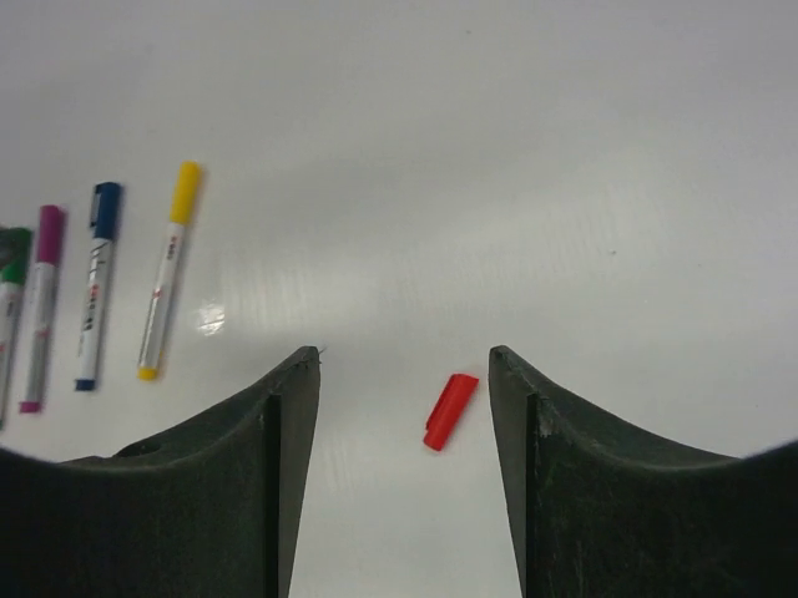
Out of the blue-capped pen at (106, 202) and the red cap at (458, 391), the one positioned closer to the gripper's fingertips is the red cap.
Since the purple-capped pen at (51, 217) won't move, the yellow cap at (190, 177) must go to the left in the image to meet it.
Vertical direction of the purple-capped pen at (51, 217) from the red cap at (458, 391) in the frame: up
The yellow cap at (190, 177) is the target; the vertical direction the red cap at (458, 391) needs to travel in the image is up.
